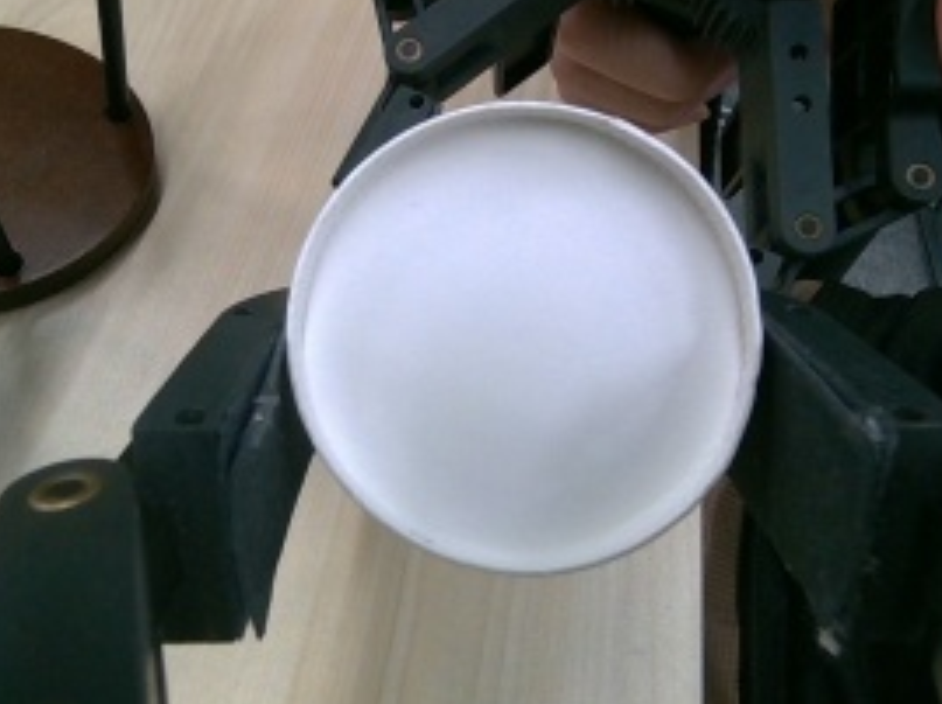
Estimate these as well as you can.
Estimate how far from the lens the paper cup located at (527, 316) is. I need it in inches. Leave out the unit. 3.1
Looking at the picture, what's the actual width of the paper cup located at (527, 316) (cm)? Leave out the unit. 4.9
